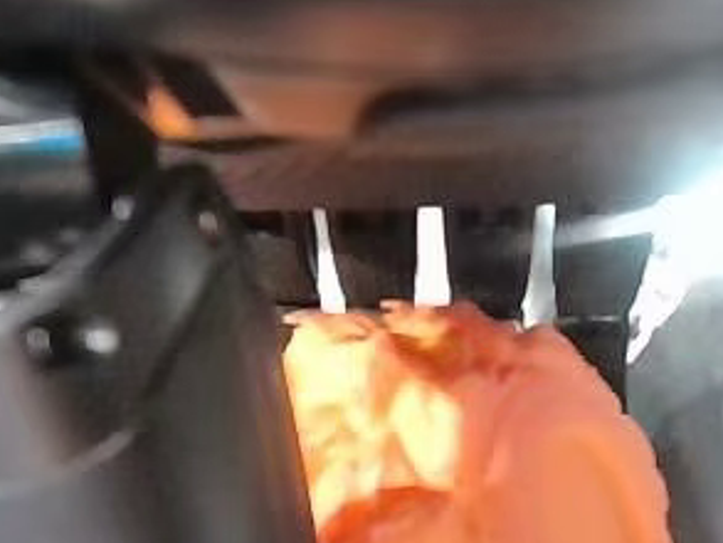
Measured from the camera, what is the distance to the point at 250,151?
66mm

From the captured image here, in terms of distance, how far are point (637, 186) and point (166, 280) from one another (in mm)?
49

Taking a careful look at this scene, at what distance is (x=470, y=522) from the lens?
0.263 ft

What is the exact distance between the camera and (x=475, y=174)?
7.1 cm

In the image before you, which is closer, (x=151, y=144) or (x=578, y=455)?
(x=151, y=144)

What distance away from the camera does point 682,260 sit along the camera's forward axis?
0.191 metres

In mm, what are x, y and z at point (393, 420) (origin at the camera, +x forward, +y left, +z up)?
(92, -4, -19)

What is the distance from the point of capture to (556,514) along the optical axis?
0.290 ft

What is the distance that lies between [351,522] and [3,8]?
0.061m

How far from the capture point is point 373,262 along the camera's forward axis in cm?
12.2

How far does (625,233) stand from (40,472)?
0.304 ft

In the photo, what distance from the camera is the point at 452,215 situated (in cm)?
11.5

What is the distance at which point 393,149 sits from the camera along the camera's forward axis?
2.55 inches

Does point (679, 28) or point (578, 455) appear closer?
point (679, 28)

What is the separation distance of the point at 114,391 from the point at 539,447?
0.202 feet

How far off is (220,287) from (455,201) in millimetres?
35

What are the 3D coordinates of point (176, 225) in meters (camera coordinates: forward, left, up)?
(0.051, 0.012, 0.003)

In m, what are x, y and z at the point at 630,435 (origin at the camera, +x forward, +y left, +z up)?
(0.103, -0.039, -0.023)

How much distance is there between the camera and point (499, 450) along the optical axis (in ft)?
0.285

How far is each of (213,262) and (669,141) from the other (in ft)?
0.124
